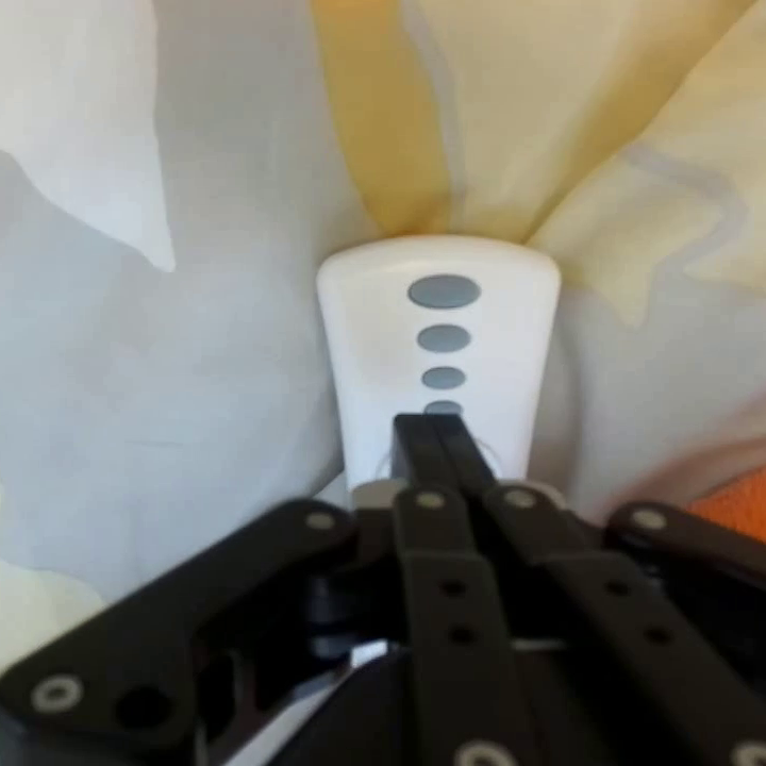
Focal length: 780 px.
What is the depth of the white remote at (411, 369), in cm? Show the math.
Physical size ≈ 5.3 cm
Edges: (334, 381), (548, 348)
Apparent size = √((548 − 334)² + (381 − 348)²) = 217 px
Distance = focal length × physical size / apparent size = 780 × 5.3 / 217 = 19.1 cm
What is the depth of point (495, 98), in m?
0.189
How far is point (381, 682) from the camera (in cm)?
8.9
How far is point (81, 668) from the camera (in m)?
0.089
